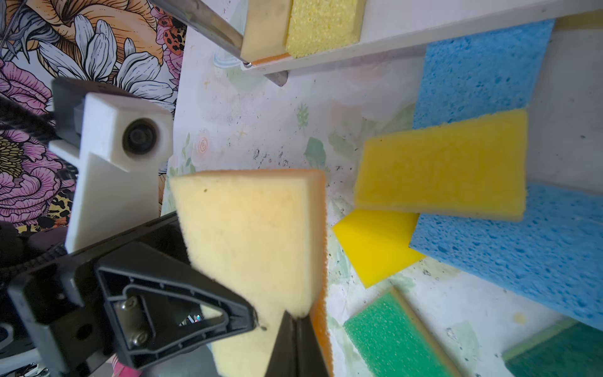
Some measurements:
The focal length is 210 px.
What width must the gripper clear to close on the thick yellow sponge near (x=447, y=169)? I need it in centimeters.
6.8 cm
